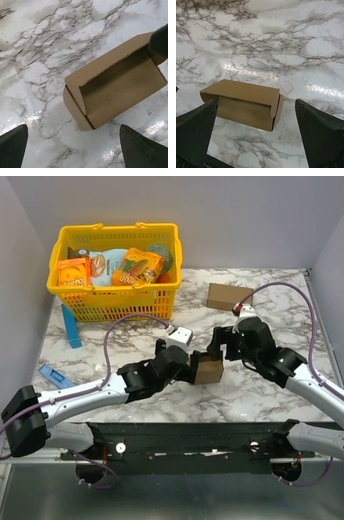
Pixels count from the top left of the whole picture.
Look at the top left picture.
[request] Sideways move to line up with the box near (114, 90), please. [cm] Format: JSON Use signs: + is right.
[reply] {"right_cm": 4.6}
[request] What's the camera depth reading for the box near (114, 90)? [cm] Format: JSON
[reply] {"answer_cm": 19.9}
